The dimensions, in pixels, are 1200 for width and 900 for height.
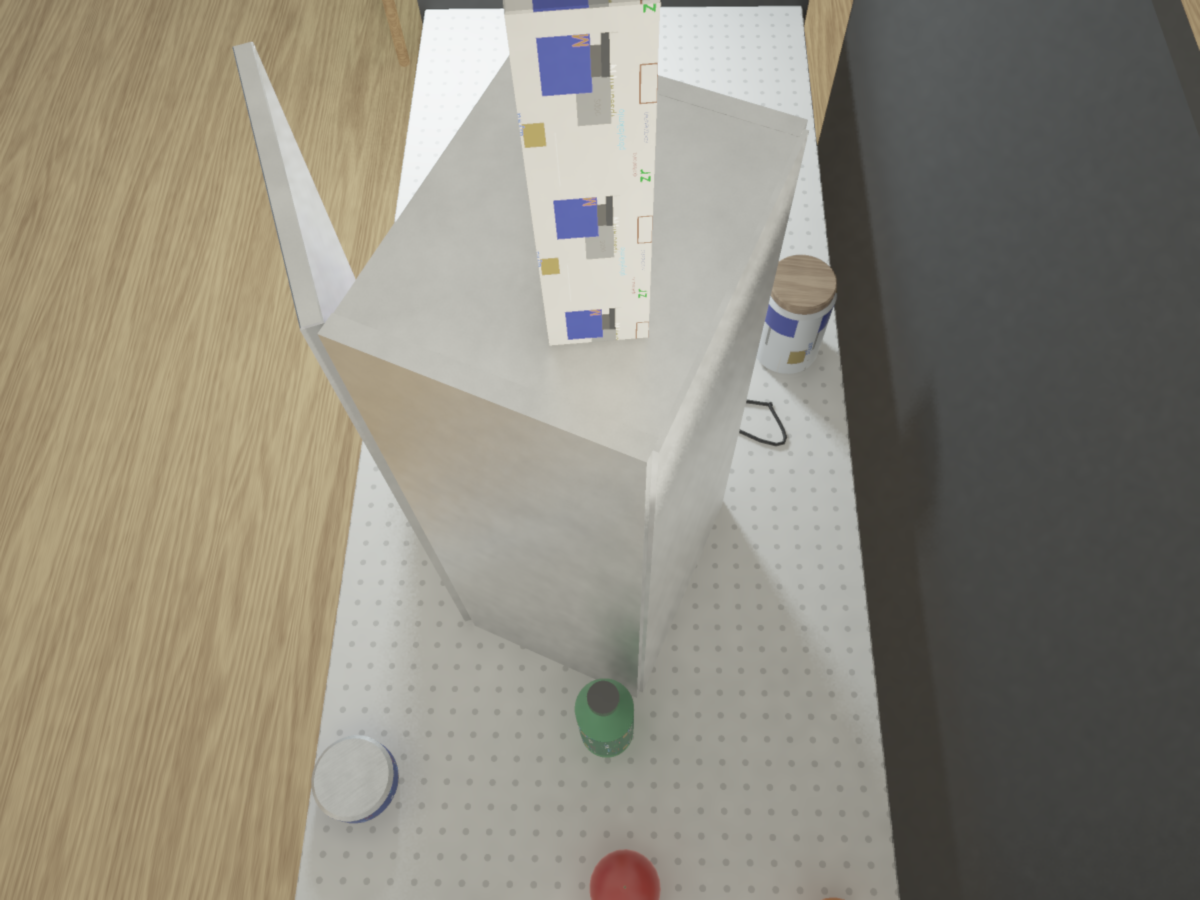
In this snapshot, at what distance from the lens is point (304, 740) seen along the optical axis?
1.656 metres

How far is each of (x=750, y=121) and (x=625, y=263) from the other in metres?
0.192

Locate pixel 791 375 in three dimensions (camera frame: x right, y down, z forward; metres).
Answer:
(0.246, -0.096, 1.202)

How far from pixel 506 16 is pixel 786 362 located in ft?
2.910

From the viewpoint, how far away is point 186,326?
205.4 centimetres

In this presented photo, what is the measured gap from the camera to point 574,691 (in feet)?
3.387

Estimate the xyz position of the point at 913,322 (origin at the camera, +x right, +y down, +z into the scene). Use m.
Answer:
(0.396, -0.161, 1.180)

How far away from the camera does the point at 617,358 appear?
1.689 feet

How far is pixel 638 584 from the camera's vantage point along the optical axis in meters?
0.672

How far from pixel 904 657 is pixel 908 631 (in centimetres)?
4.1

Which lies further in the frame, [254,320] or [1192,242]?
[254,320]

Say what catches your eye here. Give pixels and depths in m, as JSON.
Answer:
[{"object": "box", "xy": [589, 157], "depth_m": 0.392}, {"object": "bottle", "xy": [605, 717], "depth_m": 0.869}]

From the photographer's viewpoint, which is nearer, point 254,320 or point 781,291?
point 781,291

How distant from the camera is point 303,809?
160.5 centimetres

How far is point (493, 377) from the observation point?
511 millimetres

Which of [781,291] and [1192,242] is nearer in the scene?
[1192,242]

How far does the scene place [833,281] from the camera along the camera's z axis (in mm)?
1088

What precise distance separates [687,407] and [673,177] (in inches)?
5.86
